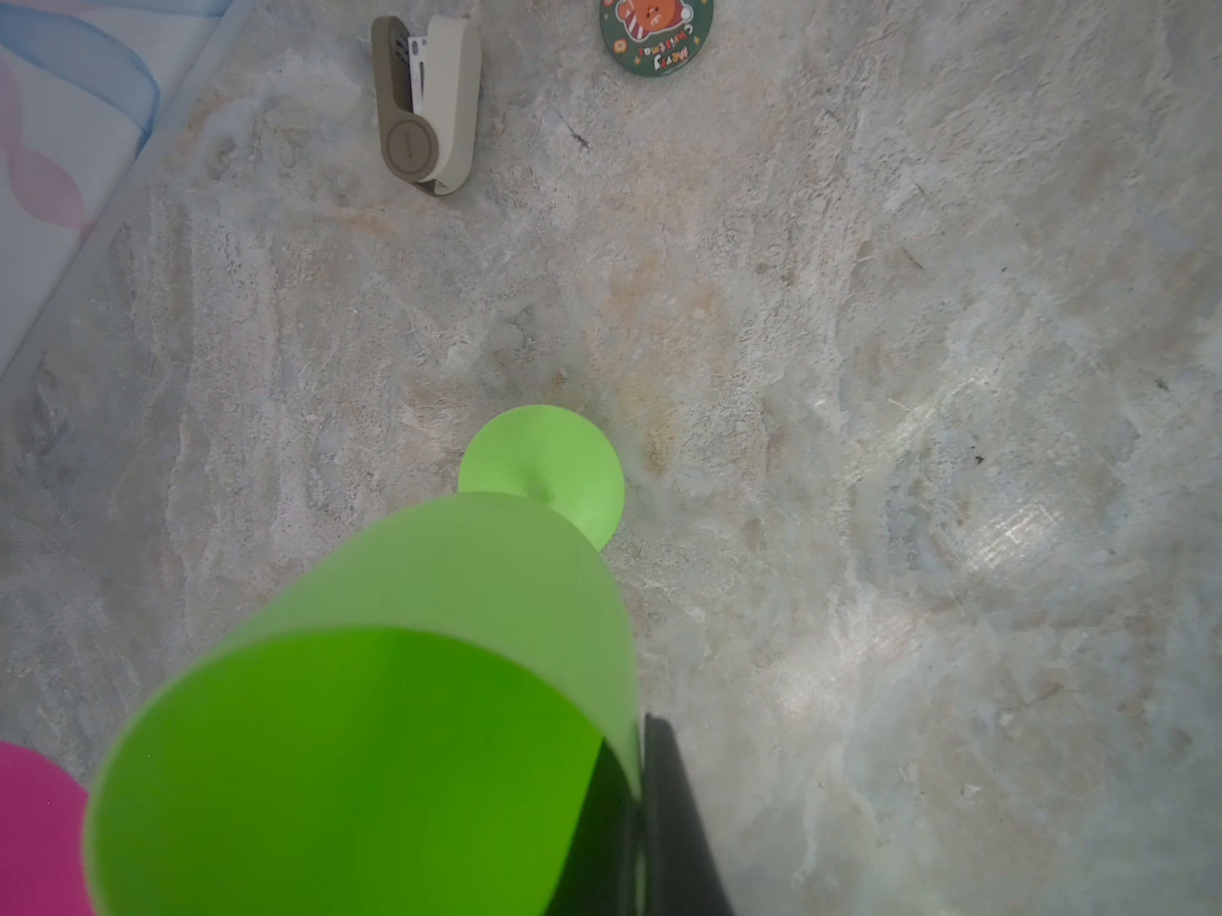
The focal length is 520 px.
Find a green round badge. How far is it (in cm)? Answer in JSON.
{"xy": [654, 25], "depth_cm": 22.4}
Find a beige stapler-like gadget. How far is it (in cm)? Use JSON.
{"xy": [428, 70], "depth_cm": 22.3}
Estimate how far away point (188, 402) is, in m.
0.296
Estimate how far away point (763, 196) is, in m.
0.237
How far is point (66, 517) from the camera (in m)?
0.322
